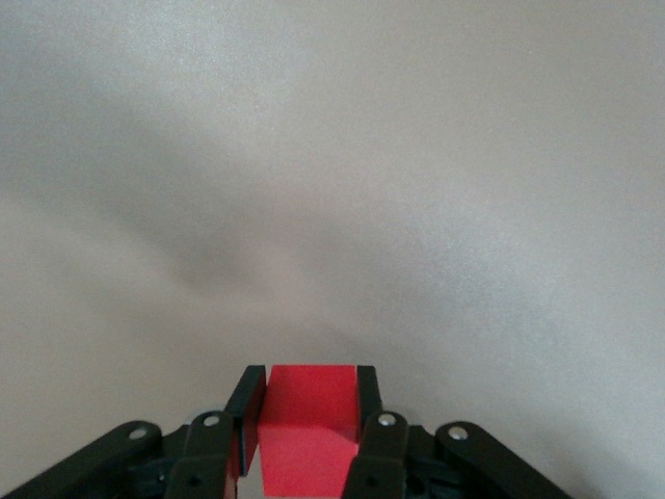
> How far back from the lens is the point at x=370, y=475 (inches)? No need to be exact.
Estimated at 3 inches.
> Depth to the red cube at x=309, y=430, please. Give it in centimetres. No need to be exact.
The red cube at x=309, y=430 sits about 14 centimetres away.
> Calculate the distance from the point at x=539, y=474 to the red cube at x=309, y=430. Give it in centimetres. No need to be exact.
roughly 7 centimetres
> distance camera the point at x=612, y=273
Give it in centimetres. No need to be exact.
Looks like 28 centimetres.
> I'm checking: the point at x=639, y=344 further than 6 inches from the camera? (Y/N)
Y
